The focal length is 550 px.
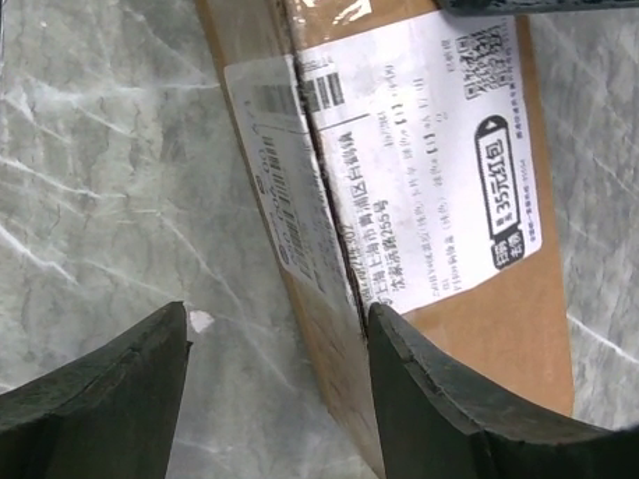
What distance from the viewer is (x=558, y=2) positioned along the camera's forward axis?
125 millimetres

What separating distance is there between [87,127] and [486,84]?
0.402ft

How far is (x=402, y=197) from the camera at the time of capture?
14.5 cm

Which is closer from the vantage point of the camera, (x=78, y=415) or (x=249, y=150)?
(x=78, y=415)

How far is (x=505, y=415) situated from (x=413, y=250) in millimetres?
77

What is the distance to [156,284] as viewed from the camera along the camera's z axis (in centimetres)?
19.6

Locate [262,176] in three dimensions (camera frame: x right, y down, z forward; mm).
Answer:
(-19, -21, 184)

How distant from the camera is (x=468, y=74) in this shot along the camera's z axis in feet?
0.471

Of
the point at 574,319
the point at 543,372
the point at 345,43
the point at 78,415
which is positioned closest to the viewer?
the point at 78,415

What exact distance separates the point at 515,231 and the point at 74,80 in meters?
0.143

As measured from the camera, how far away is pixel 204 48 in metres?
0.186

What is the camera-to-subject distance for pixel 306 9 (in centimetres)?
12.8

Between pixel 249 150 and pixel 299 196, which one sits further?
pixel 249 150

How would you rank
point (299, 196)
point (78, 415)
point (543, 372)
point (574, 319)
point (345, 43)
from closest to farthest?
1. point (78, 415)
2. point (345, 43)
3. point (299, 196)
4. point (543, 372)
5. point (574, 319)

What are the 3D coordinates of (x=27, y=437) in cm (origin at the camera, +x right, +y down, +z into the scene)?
(-3.4, 2.3, 6.1)

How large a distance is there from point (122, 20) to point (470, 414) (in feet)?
0.522

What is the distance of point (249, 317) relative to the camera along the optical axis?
216mm

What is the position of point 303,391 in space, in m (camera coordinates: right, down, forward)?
(-0.007, 0.065, 0.235)

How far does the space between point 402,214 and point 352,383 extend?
2.64 inches

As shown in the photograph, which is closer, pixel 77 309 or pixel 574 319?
pixel 77 309

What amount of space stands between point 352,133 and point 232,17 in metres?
0.053

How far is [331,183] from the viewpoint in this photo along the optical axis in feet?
0.458

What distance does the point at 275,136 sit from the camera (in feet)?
0.514
